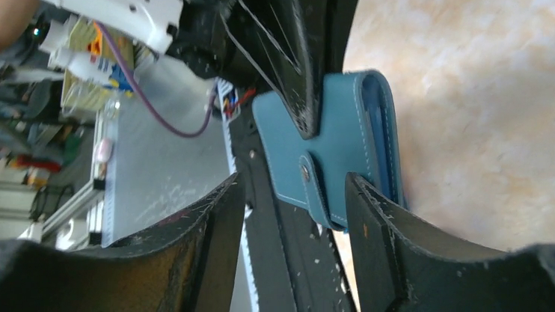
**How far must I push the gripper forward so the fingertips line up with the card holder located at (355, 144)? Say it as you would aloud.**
one centimetre

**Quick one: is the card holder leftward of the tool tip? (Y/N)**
N

